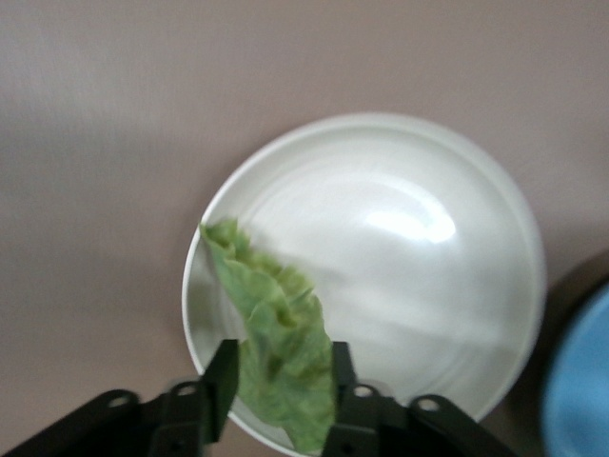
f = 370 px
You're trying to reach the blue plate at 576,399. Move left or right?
right

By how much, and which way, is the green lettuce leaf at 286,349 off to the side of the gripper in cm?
0.1 centimeters right

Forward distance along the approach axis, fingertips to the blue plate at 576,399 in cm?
7.1 centimeters

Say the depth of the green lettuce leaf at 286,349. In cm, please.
16.6 centimeters

